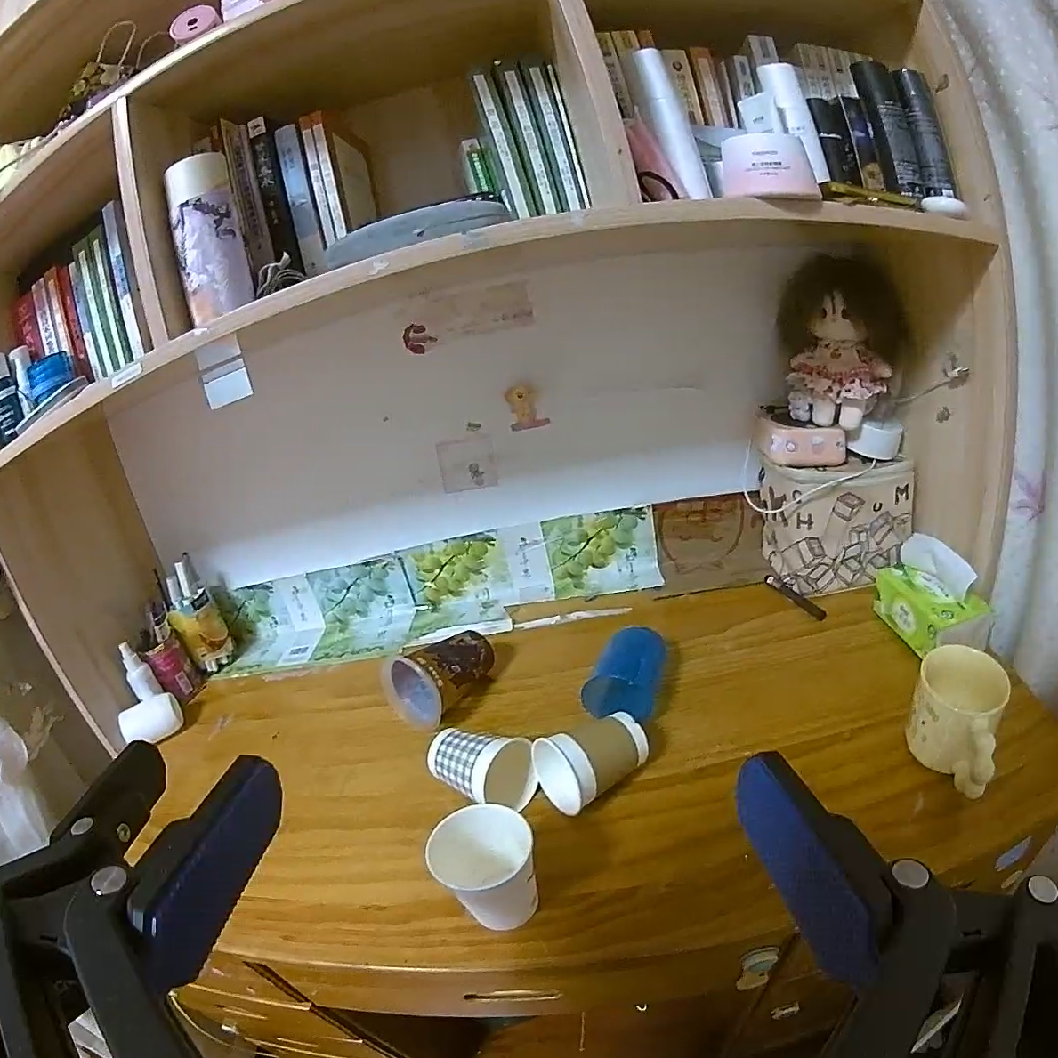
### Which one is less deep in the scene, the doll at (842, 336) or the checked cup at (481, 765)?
The checked cup

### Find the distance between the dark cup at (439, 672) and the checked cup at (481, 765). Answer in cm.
14.6 cm

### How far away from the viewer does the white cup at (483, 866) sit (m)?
0.347 m

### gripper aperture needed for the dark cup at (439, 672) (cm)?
7.0 cm

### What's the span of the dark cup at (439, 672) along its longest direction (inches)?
5.0 in

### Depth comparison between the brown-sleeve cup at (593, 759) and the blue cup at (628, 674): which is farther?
The blue cup

